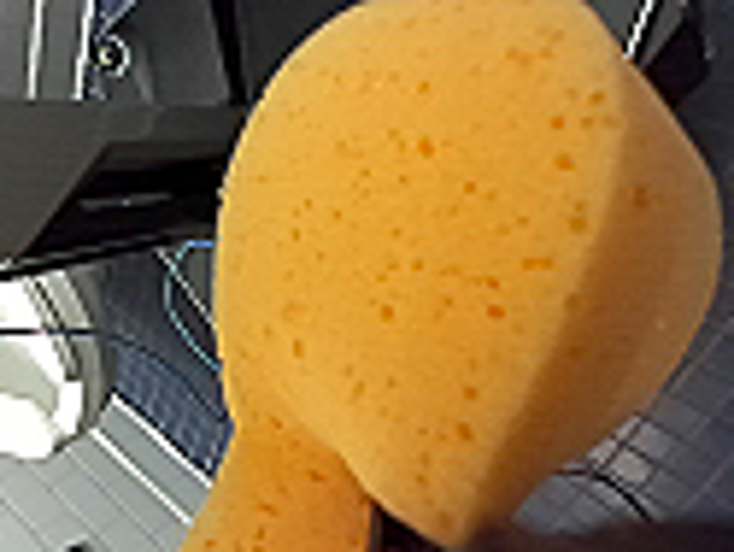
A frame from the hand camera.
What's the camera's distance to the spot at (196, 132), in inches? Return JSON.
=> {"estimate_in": 13.1}
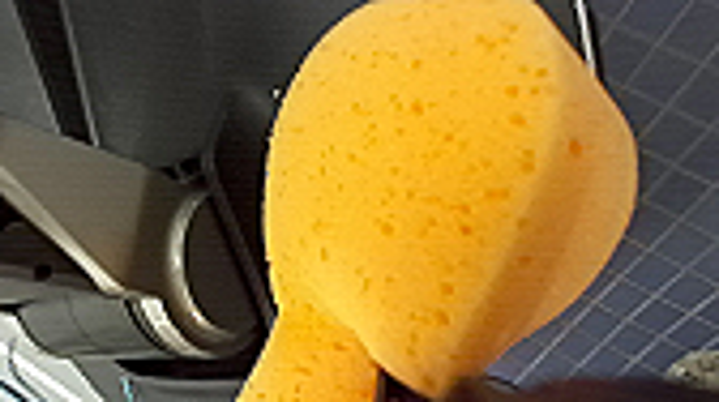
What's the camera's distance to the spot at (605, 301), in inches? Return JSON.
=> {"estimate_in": 21.1}
